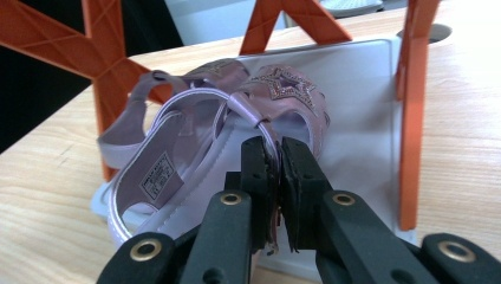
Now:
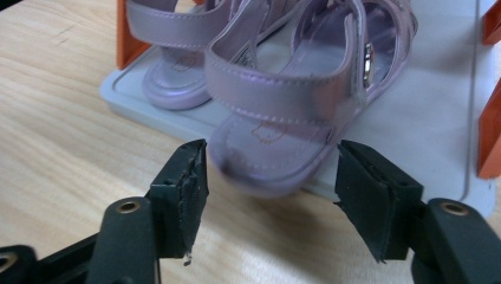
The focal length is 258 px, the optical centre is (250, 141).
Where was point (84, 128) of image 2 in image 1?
[79, 242]
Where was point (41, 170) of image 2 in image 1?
out of view
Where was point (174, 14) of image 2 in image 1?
[130, 146]
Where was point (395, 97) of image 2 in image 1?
[331, 163]
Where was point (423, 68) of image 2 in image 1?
[352, 130]
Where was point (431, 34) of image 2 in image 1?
[357, 98]
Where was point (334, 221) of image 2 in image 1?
out of view
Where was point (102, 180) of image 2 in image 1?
out of view
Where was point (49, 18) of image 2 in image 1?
[52, 141]
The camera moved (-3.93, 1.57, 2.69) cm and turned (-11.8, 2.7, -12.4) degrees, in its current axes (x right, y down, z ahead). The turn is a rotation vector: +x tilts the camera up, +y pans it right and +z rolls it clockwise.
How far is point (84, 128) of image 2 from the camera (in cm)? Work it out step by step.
Match in image 1: (79, 242)
Lens distortion: small
Without the rotation = (79, 242) rotated by (11.8, -2.7, 12.4) degrees = (57, 148)
Shift in x = 57 - 84 = -27 px
Pixels from centre = 57 - 250 = -193 px
Depth = (focal length · move right - pixels from centre · move ahead) / shift = (258 · (-3.93) - (-193) · 2.69) / (-27) = (-1013.94 - (-519.17)) / (-27) = -494.77 / (-27) = 18.3 cm
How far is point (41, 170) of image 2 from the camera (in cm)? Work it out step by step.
Match in image 1: out of view, so can't triangulate
Depth by eye ≈ 16.2 cm
